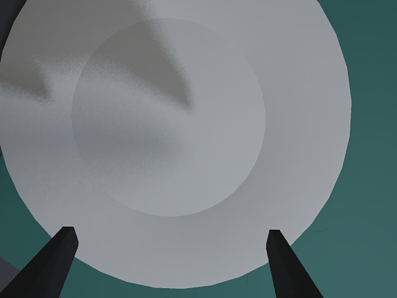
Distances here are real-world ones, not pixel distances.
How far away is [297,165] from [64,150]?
0.581 ft

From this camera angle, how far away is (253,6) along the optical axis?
17.5cm

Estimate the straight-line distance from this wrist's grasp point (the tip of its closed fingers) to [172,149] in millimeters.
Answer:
86

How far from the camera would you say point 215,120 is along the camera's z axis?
7.63 inches

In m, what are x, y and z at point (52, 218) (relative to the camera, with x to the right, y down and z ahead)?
(-0.115, 0.055, 0.207)

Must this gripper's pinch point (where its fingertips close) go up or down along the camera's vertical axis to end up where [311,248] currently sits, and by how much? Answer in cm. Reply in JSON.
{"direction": "down", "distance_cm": 3.6}

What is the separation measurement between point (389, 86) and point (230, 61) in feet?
0.37

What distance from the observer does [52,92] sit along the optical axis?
0.20 meters

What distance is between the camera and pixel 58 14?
0.19 m

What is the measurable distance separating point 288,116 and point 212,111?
0.176ft

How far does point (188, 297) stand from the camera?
0.719 ft

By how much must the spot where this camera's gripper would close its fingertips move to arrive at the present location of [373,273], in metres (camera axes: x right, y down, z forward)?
(0.147, 0.054, 0.077)

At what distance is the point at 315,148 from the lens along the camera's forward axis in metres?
0.18

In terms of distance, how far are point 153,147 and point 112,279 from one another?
0.396 feet

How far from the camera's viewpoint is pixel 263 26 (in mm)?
177

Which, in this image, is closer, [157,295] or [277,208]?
[277,208]

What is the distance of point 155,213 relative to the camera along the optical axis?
208mm

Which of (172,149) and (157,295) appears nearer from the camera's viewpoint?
(172,149)

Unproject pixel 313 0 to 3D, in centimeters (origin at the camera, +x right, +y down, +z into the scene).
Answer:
(7.3, -9.5, 16.8)

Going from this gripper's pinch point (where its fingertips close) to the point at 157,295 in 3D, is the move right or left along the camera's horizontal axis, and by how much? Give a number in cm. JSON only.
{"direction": "left", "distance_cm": 2.2}

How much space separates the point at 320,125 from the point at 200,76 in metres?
0.09

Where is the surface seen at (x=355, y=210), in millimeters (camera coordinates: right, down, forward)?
(117, 46, 197)

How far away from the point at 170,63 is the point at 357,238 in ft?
0.63

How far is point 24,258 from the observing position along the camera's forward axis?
229 mm
